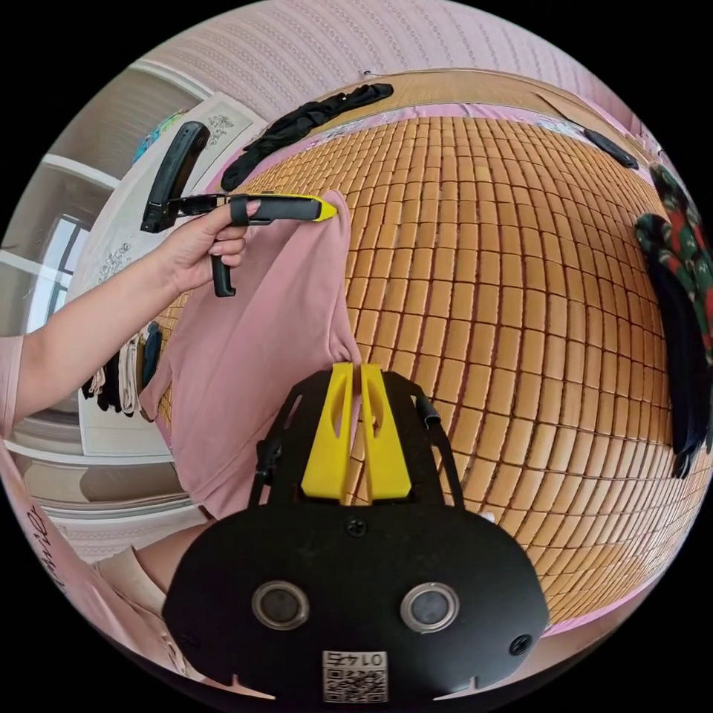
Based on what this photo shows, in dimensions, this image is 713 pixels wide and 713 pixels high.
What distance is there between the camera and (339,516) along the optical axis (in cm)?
4.6

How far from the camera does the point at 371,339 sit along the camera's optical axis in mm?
215

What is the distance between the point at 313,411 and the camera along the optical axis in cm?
8.5

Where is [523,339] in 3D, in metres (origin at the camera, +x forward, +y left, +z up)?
(0.151, -0.150, 0.022)

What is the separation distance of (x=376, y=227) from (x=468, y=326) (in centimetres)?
17.0

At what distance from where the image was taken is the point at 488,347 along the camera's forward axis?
16.5cm

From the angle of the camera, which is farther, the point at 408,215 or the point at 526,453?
the point at 408,215

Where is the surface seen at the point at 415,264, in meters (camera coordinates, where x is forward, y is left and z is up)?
(0.206, -0.064, 0.109)

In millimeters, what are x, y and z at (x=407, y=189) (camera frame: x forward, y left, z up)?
(221, -69, 241)

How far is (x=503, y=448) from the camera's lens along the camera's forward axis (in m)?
0.146

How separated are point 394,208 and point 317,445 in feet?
0.943

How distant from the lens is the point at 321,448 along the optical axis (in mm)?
71

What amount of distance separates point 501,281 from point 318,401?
19.9cm

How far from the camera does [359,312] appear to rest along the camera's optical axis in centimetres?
22.7

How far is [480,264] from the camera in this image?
174 mm

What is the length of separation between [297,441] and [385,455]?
1.29 inches

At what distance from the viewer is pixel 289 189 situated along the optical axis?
34.5 cm

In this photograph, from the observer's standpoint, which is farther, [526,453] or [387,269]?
[387,269]

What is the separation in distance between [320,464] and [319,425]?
0.056 ft

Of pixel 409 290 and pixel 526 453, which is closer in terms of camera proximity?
pixel 526 453

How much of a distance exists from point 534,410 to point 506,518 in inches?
4.17
